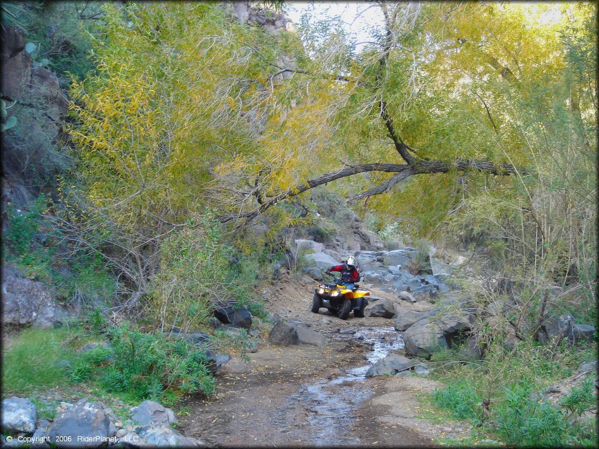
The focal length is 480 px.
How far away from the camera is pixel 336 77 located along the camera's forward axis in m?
9.06

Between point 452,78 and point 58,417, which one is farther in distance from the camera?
point 452,78

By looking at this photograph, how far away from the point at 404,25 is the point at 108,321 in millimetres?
7088

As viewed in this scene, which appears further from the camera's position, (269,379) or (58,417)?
(269,379)

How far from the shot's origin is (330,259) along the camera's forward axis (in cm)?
2395

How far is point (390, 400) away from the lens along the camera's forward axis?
707 cm

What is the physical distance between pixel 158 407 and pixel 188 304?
2.00 m

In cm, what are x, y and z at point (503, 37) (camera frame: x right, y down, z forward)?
(420, -385, 987)

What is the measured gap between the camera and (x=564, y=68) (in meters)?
8.09

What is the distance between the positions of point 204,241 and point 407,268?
21240 millimetres

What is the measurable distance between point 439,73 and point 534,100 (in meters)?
2.22

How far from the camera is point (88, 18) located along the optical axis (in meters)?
11.1

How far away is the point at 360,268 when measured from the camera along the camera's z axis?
82.2ft

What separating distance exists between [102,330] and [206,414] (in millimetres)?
2288

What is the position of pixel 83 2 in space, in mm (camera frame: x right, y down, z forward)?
(-4623, -4774, 10312)

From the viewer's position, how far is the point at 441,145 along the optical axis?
8.93 meters

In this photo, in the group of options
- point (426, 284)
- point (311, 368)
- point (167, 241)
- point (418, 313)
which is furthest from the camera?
point (426, 284)

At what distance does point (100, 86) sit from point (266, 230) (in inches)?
235

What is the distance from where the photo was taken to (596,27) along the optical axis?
6.33 m

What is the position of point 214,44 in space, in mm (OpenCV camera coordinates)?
(-1648, -3484, 9312)

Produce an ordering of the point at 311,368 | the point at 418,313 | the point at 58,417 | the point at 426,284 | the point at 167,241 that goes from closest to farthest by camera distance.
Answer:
the point at 58,417, the point at 167,241, the point at 311,368, the point at 418,313, the point at 426,284

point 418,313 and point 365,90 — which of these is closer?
point 365,90

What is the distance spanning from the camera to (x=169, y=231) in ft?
28.1
